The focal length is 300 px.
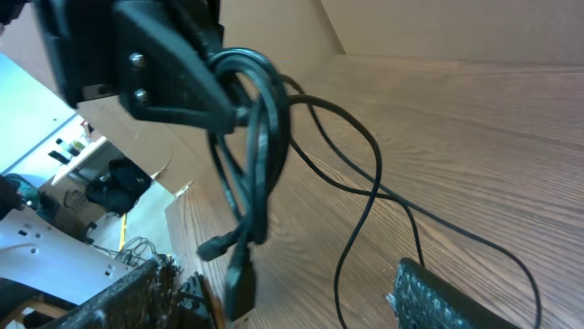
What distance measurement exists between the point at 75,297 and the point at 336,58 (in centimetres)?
97.7

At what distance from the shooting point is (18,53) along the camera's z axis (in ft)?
2.26

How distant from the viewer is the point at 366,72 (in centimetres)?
86.9

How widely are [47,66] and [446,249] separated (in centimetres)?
93.4

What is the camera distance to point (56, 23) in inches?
5.61

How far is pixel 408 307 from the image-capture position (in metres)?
0.09

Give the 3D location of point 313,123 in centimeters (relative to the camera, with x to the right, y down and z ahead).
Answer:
(6.7, -10.8, 82.7)

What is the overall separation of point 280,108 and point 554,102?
55.2cm

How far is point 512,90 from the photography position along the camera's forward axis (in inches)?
20.94

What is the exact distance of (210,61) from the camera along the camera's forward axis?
0.491 ft

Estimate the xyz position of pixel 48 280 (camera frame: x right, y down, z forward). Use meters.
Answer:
(-0.285, 0.139, 0.348)

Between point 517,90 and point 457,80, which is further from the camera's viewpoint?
point 457,80

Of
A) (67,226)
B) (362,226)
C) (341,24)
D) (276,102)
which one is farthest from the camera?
(67,226)

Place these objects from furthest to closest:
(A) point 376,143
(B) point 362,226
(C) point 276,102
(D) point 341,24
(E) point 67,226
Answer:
1. (E) point 67,226
2. (D) point 341,24
3. (A) point 376,143
4. (B) point 362,226
5. (C) point 276,102

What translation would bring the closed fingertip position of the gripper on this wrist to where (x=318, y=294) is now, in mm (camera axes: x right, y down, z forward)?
(45, 172, 369)

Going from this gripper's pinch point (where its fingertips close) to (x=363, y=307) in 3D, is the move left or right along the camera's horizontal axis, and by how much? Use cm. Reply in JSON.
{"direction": "right", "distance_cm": 10.4}

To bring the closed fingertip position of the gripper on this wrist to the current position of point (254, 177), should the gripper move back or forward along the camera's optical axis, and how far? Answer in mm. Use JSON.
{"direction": "forward", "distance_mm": 41}

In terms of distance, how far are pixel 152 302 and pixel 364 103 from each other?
746mm

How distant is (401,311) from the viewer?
90 millimetres

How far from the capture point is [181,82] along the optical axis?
0.15 m

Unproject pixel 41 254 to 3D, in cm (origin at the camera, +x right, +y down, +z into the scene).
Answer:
(-28.4, 10.5, 33.6)

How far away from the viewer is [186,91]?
15.6 centimetres

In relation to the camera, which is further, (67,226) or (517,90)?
(67,226)

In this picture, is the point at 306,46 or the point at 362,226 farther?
the point at 306,46

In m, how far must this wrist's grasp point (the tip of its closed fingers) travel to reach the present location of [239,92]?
0.09

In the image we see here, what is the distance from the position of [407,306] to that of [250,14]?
38.89 inches

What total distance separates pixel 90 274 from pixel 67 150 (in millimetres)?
3530
